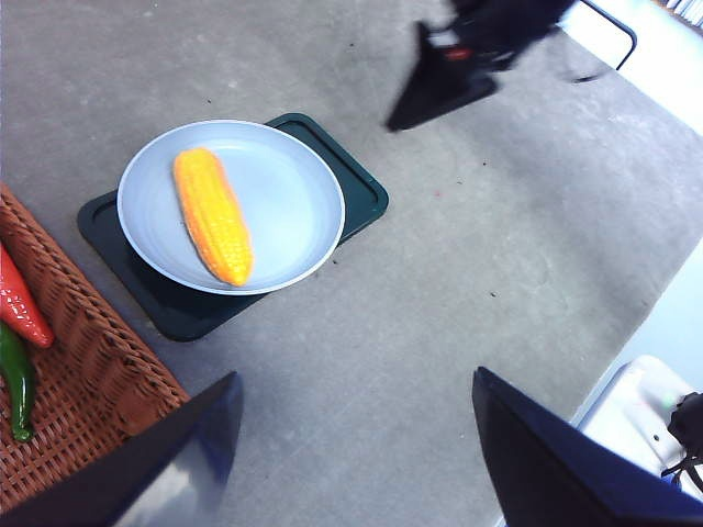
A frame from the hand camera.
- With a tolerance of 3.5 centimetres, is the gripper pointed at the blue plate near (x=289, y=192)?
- No.
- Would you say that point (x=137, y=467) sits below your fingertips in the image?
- Yes.
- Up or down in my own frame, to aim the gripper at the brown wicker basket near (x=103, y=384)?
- Down.
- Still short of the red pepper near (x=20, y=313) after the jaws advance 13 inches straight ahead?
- No.
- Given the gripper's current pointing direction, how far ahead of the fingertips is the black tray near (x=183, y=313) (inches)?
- ~10.8 inches.
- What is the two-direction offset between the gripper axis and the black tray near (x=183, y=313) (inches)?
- Left by 5.9 inches; down by 4.6 inches.
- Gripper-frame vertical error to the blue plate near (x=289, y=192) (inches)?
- Down by 1.6 inches.
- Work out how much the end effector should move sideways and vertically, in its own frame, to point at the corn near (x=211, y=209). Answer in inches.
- Left by 5.3 inches; down by 1.5 inches.
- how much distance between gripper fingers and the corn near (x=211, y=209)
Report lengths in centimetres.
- ~35.9 centimetres.
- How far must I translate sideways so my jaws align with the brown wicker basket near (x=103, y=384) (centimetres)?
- Left by 18.3 centimetres.
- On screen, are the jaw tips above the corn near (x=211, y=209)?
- No.
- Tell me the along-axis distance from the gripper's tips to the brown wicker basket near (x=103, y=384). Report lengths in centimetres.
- ~20.0 centimetres.
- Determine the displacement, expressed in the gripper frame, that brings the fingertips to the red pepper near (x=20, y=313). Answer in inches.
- Left by 9.6 inches; down by 3.5 inches; forward by 8.6 inches.
